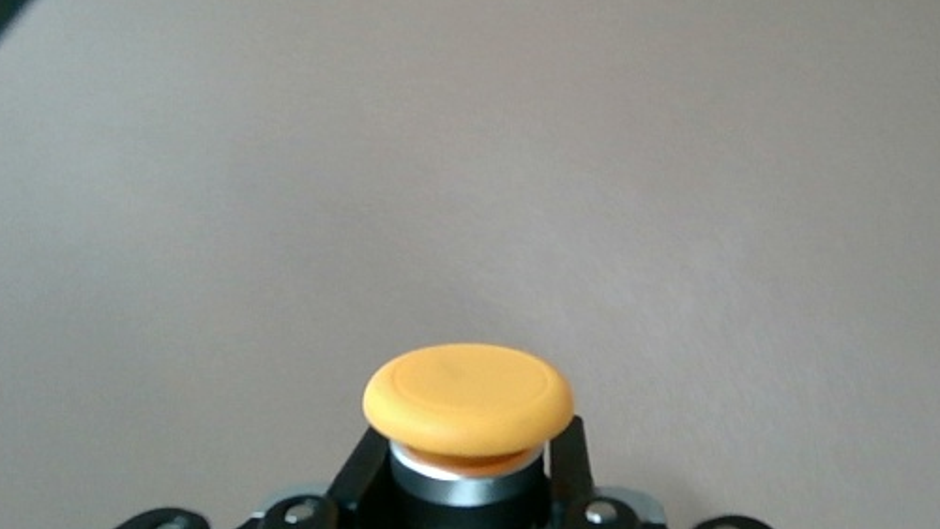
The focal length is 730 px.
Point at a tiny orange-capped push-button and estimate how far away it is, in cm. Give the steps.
Location: (466, 408)
Opposite edges: (364, 409), (573, 409)
Size in pixels = 573 − 364 = 209 px
Physical size ≈ 3.7 cm
Depth = focal length × physical size / size in pixels = 730 × 3.7 / 209 = 12.9 cm
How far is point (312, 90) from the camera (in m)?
0.384
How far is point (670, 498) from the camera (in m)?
0.255
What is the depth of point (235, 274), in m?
0.359
